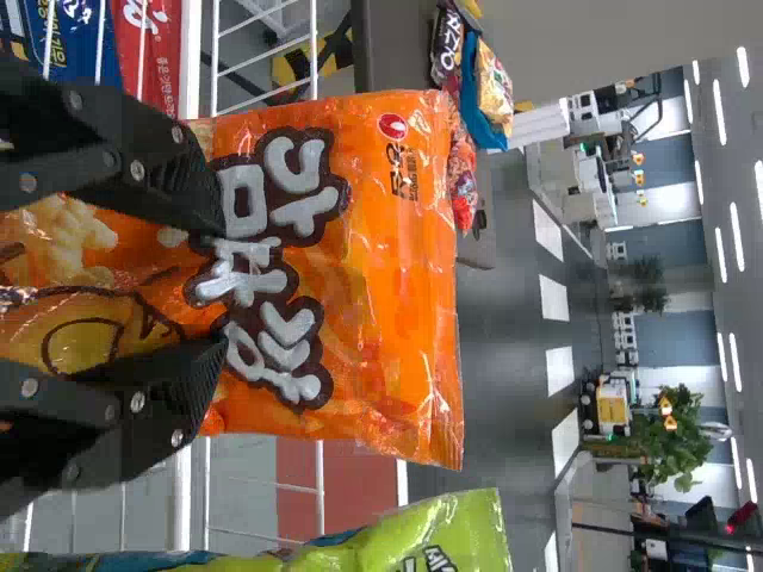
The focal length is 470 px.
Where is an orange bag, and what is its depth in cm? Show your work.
Pixel: (327, 285)
Endpoints: (231, 116), (231, 431)
Apparent size = 431 − 116 = 315 px
Real size ≈ 12.3 cm
Distance = focal length × real size / apparent size = 470 × 12.3 / 315 = 18.4 cm
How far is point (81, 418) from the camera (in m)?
0.110
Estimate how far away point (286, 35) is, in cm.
174.4
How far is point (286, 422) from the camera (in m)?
0.178
